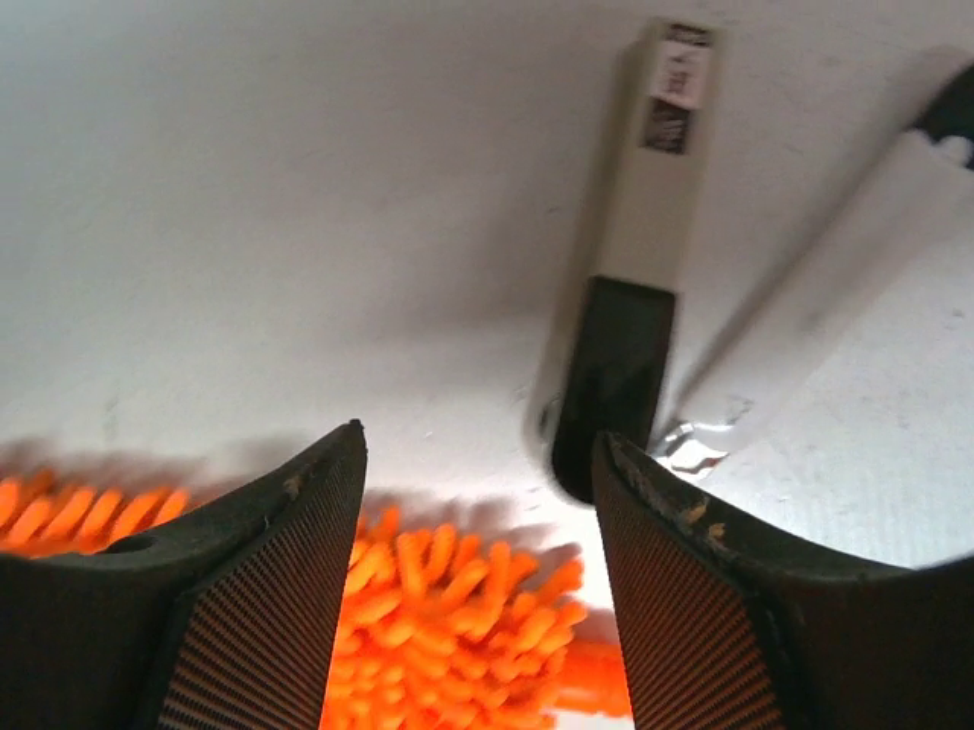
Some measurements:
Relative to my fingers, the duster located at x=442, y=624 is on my left.
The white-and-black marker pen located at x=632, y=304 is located 6 cm from the end effector's fingertips.
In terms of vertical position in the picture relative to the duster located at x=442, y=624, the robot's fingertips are further up.
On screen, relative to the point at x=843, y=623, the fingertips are higher.
